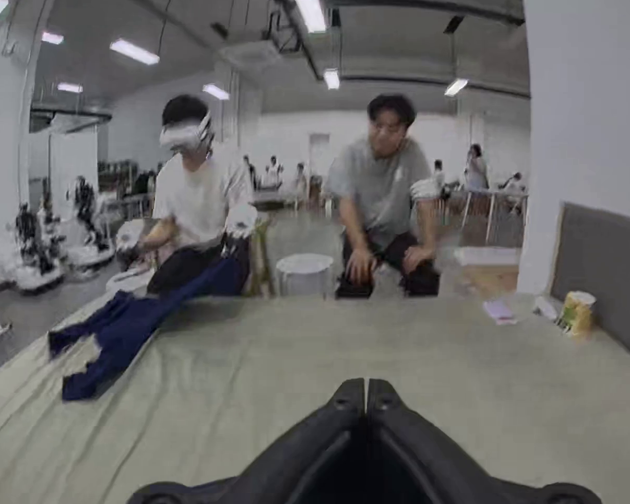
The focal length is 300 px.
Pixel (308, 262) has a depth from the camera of 1571 mm.
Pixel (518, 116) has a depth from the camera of 6508 mm.
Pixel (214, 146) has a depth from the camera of 1267 mm.
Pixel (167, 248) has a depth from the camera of 1360 mm.
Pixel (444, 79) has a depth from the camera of 6931 mm.
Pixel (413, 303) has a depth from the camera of 978 mm.
